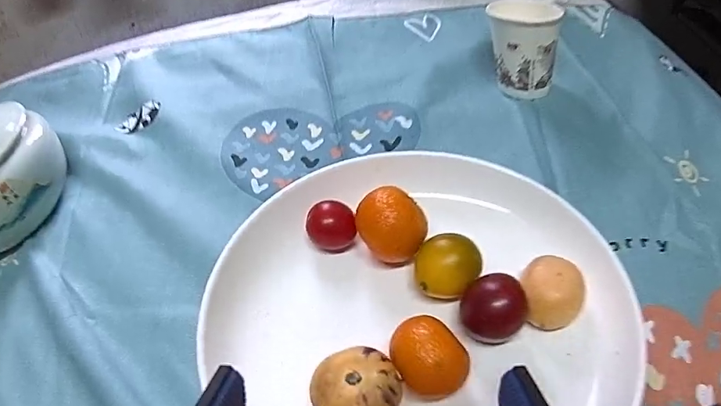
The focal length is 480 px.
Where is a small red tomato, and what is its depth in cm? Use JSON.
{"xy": [329, 225], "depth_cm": 29.5}
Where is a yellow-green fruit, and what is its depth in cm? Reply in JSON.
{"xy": [449, 264], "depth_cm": 27.0}
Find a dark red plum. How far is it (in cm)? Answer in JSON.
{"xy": [493, 307], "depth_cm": 25.0}
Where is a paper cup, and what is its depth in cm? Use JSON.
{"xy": [523, 47], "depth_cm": 38.1}
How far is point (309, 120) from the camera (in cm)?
40.6
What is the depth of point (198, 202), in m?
0.348
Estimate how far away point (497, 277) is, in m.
0.258
